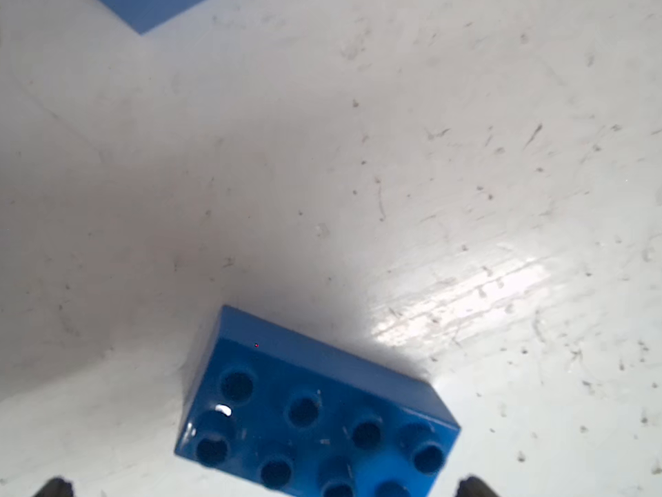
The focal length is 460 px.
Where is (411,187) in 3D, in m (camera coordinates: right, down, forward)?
(0.019, -0.015, 0.122)

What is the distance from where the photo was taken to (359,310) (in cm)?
12.9

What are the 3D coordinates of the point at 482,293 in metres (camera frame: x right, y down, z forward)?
(0.039, 0.011, 0.133)

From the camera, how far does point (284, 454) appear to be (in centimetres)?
10.9

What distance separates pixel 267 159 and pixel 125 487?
0.097m

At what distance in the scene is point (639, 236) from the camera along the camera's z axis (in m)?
0.137

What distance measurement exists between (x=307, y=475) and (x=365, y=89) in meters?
0.089

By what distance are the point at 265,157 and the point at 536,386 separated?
9.8 centimetres

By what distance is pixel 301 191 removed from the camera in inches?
4.63

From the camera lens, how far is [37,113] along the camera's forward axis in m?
0.102

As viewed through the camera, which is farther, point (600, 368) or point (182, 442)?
point (600, 368)

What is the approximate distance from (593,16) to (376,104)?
0.054 metres

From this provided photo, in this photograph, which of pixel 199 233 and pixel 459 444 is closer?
pixel 199 233

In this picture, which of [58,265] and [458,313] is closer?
[58,265]

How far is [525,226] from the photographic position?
131 millimetres

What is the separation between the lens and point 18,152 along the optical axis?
0.103 meters

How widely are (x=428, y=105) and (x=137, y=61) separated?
0.071 m

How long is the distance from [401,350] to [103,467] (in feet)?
0.296

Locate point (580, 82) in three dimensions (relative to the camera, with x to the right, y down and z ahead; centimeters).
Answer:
(6.0, -3.8, 12.4)

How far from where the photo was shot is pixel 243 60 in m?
0.108

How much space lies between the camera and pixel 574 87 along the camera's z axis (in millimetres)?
124
